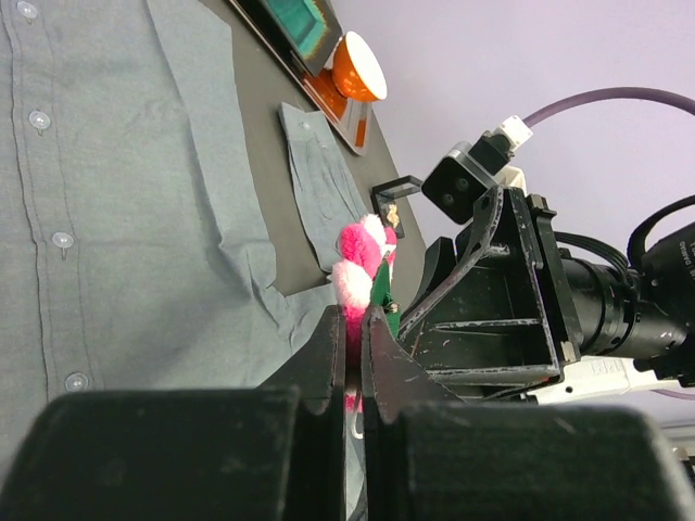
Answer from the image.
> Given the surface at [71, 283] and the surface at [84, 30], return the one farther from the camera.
the surface at [84, 30]
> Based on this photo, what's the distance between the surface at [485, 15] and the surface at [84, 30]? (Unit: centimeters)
about 64.0 cm
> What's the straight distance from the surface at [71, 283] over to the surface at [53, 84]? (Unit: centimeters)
about 14.9 cm
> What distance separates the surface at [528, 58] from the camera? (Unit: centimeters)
about 70.8 cm
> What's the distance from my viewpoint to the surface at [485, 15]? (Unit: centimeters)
about 72.7 cm
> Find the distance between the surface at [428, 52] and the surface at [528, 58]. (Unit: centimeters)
about 17.9 cm
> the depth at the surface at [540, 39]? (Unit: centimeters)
about 69.5 cm
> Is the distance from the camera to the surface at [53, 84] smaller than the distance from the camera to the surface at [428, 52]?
yep
